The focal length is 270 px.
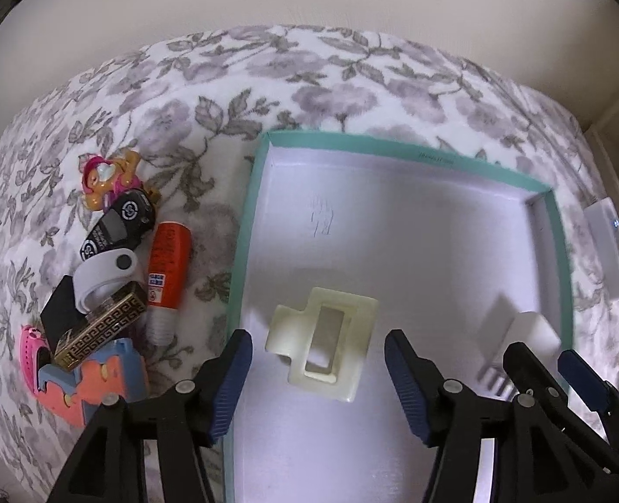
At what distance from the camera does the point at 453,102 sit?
20.9 cm

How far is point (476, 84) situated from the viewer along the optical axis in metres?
0.224

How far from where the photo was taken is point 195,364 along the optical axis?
0.473ft

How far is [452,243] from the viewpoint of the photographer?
0.163m

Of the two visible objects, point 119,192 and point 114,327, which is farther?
point 119,192

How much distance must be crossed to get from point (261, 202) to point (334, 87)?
0.451 feet

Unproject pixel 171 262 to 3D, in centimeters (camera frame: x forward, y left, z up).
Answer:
(14.5, 8.2, -0.6)

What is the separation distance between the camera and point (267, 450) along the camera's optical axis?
126mm

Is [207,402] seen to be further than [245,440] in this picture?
No

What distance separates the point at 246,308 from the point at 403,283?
0.095 metres

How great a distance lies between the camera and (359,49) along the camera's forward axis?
23.1cm

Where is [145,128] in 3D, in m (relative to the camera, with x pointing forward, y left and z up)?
(0.202, 0.158, 0.120)

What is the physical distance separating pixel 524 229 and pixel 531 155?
105 mm

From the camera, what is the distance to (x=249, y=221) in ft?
0.463

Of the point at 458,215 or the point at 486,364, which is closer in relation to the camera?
the point at 486,364

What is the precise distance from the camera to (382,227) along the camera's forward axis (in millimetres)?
166

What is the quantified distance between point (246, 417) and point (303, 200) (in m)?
0.140
